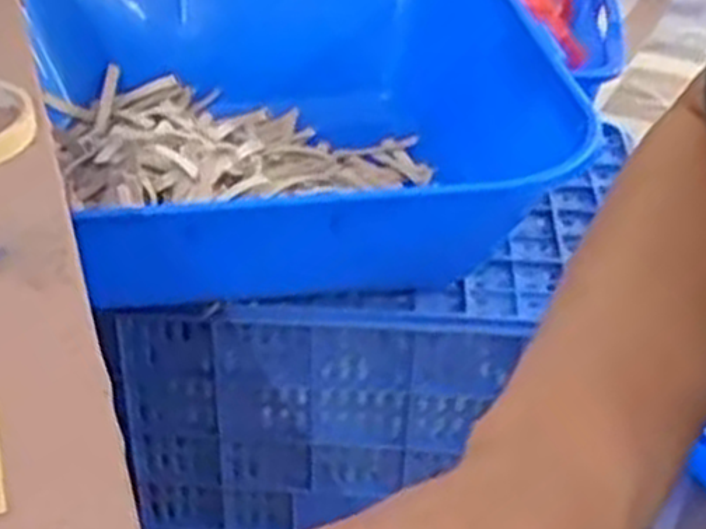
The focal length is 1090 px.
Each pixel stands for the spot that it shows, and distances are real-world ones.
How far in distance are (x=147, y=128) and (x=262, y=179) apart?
0.525 ft

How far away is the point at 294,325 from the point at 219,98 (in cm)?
37.0

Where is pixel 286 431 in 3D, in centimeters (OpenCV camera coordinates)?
(-7.0, 17.5, 113.0)

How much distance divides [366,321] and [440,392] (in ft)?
0.364

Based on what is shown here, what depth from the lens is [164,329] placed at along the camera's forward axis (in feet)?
3.435

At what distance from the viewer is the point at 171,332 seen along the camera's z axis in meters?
1.049

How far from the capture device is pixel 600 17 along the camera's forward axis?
173.3 centimetres

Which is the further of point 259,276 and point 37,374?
point 259,276

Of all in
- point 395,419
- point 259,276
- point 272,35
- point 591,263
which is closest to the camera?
point 591,263

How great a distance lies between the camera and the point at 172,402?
111.3 cm

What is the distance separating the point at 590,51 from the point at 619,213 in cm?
137.5

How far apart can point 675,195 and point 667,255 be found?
0.030 meters

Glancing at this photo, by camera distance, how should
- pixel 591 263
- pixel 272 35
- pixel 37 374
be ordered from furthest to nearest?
pixel 272 35 > pixel 37 374 > pixel 591 263

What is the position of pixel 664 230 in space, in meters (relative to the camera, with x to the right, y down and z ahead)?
(0.103, -0.011, 0.387)

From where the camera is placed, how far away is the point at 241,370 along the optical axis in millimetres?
1083

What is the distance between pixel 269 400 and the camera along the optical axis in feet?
3.632

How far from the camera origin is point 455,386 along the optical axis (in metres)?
1.080

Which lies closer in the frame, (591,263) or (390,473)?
(591,263)

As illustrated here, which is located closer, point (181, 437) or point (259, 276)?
point (259, 276)

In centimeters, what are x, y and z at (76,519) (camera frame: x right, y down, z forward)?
(-10.6, 9.8, 40.4)

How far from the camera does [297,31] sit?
4.262 feet

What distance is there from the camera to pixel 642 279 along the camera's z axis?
37.3 cm

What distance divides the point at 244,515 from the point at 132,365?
0.764 feet
